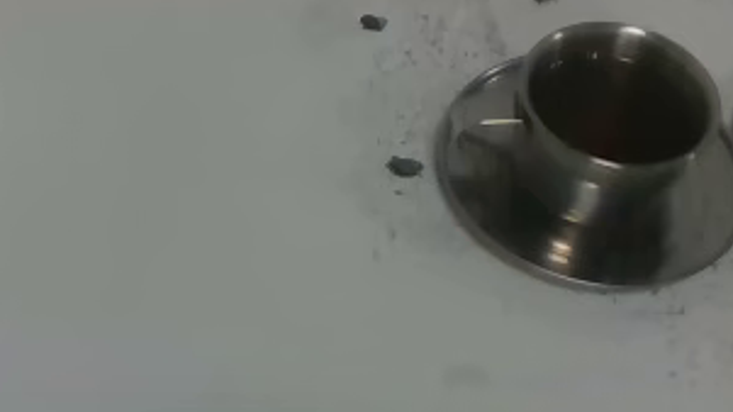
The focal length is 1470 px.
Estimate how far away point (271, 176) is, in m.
0.457
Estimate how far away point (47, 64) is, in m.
0.479
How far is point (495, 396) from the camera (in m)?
0.412
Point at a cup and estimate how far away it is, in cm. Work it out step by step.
Location: (612, 103)
Opposite edges: (617, 25), (617, 223)
Size in pixels = 223 - 25 = 198 px
True size ~ 6.1 cm
Distance = focal length * true size / size in pixels = 1470 * 6.1 / 198 = 45.3 cm
